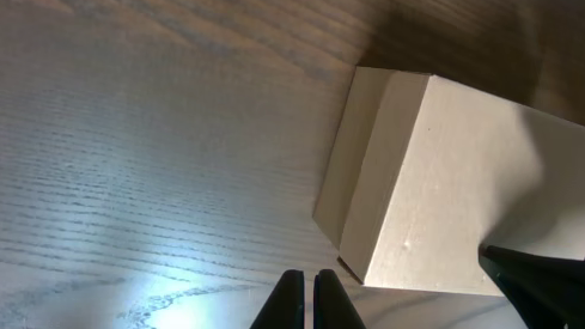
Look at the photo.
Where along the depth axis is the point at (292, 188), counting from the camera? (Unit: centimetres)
I'd estimate 32.2 cm.

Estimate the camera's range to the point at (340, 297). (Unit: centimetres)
The camera is 7.7 cm from the point at (340, 297).

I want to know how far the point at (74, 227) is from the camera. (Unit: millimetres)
Approximately 281 mm.

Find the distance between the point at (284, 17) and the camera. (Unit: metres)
It's 0.285 m away.

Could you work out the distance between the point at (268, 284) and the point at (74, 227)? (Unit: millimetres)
Just about 157 mm.

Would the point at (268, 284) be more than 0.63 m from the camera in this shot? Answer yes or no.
no

